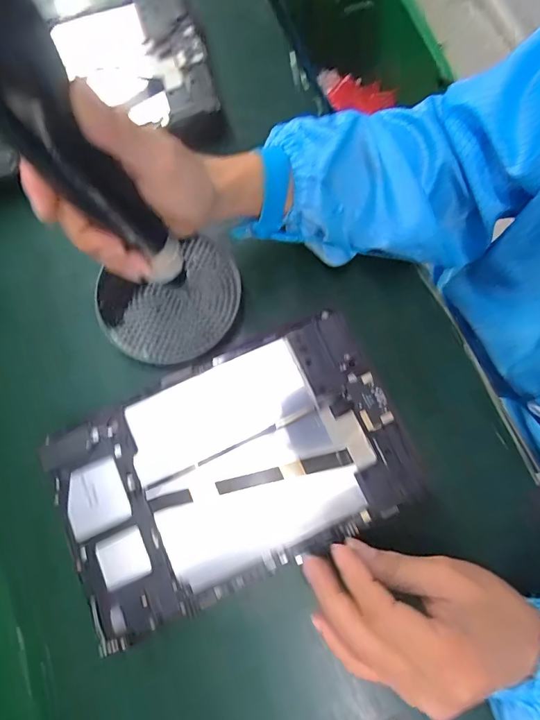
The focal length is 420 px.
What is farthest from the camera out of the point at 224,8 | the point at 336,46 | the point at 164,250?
the point at 336,46

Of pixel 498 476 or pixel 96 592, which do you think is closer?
pixel 96 592

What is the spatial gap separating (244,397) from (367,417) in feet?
0.297

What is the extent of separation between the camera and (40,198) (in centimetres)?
21.3

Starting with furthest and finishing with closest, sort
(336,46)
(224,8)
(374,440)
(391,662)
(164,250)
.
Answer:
(336,46), (224,8), (374,440), (164,250), (391,662)

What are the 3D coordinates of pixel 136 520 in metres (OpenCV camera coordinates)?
(-0.093, 0.112, 0.293)

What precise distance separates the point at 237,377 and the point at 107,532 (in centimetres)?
14.0

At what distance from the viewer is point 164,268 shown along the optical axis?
0.927ft

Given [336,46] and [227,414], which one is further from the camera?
[336,46]

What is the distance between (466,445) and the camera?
33.5 cm

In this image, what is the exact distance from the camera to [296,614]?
34.7cm

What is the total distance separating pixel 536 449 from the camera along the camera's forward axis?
1.136ft

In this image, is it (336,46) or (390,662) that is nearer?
(390,662)

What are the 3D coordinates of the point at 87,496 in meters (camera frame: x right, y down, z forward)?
(-0.129, 0.097, 0.297)

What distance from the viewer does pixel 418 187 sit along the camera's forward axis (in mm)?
321

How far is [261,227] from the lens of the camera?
30.7cm

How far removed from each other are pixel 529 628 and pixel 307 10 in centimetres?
75.4

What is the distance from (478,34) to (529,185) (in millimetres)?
1415

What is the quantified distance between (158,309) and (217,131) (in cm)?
17.1

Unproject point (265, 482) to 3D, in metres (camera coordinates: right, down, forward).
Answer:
(-0.003, 0.086, 0.297)

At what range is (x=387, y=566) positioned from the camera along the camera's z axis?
235mm

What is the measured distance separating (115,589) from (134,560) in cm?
2.1

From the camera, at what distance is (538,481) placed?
316 millimetres
